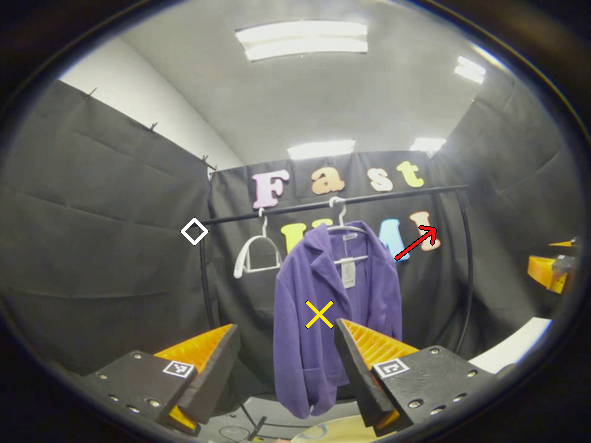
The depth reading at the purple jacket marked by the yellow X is 394 millimeters.
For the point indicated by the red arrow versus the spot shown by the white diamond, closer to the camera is the point indicated by the red arrow.
